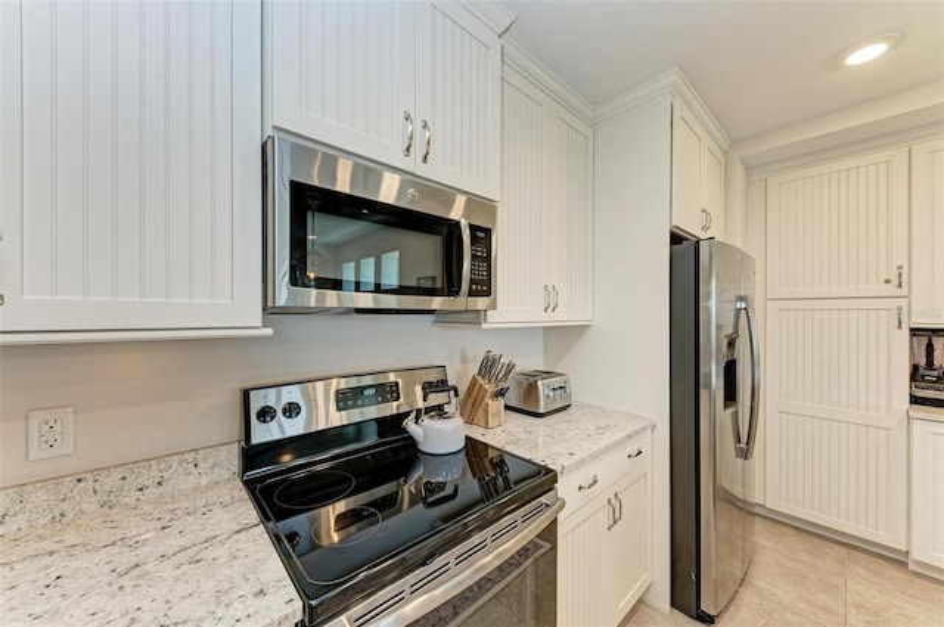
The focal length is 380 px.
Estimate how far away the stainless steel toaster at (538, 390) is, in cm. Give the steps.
Endpoints: (505, 394), (572, 394)
Actual span ≈ 31.8 cm
Apparent span = 572 - 505 = 67 px
Depth = focal length · actual span / apparent span = 380 · 31.8 / 67 = 180.4 cm
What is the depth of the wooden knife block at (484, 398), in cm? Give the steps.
Endpoints: (477, 375), (477, 426)
Actual span ≈ 22.1 cm
Apparent span = 426 - 375 = 51 px
Depth = focal length · actual span / apparent span = 380 · 22.1 / 51 = 164.7 cm
